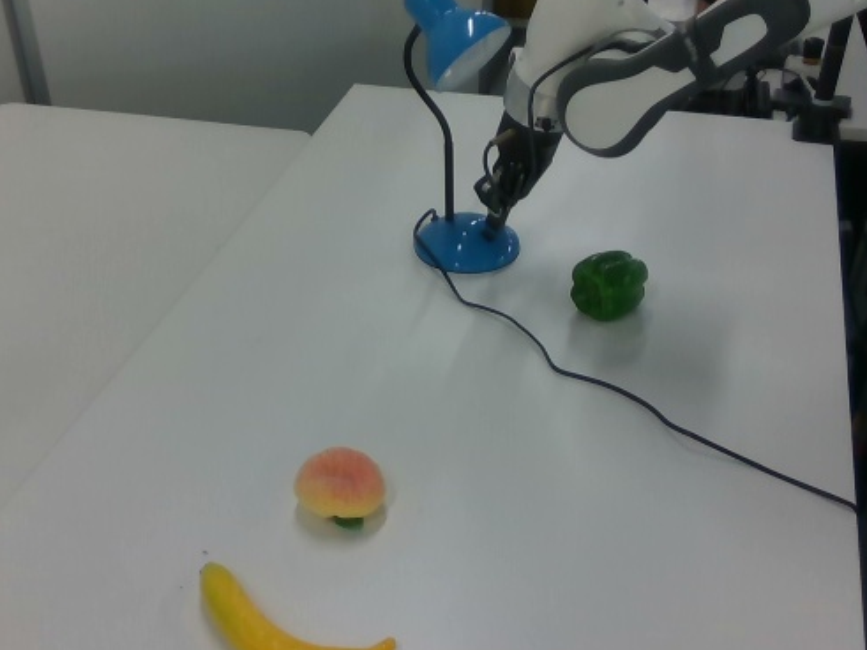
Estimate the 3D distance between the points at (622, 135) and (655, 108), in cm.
4.1
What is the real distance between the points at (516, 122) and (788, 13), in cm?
34.9
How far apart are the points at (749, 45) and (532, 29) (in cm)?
25.3
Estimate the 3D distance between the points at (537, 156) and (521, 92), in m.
0.086
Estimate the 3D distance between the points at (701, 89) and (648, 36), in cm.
12.0
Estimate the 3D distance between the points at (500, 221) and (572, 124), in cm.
28.7
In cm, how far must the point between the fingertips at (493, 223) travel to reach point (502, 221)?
1.9
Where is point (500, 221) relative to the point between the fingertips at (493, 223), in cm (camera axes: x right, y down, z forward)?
0.6, 0.1, -2.1
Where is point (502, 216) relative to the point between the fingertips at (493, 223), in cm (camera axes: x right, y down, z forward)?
0.7, -0.5, -2.7
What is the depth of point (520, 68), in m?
1.187
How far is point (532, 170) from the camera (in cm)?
130.4
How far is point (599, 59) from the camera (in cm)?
107.5
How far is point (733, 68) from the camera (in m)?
0.992
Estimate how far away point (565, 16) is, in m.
1.111
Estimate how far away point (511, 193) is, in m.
1.313
